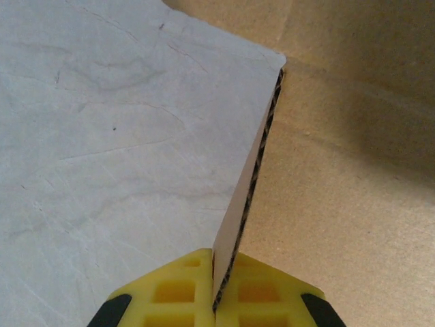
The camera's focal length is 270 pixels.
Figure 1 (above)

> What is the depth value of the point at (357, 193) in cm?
Roughly 17.6cm
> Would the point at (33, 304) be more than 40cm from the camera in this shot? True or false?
False
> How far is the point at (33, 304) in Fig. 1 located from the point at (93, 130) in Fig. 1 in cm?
Roughly 15.5cm
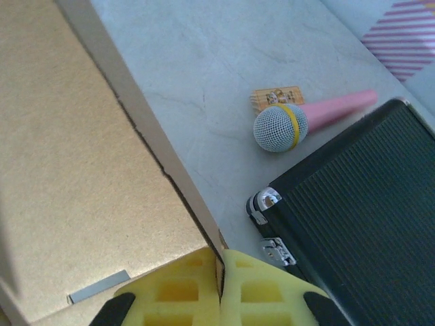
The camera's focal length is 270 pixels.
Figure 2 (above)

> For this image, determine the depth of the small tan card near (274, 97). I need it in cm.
Roughly 31.1cm
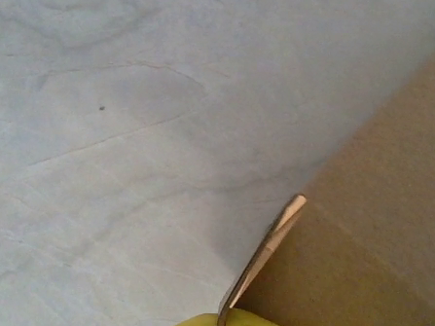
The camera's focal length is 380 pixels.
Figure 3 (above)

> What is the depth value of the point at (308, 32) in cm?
Roughly 25.0cm
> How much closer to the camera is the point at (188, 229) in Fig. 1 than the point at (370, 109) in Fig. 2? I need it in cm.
12.1cm
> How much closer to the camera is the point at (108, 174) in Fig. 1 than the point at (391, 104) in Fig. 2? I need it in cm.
3.8cm
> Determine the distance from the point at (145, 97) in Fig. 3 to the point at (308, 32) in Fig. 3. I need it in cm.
Roughly 11.2cm
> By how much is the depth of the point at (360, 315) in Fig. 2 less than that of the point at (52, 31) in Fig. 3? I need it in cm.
4.1cm
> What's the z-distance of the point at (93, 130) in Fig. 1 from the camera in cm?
Roughly 24.6cm
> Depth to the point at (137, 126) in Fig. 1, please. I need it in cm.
Roughly 24.5cm
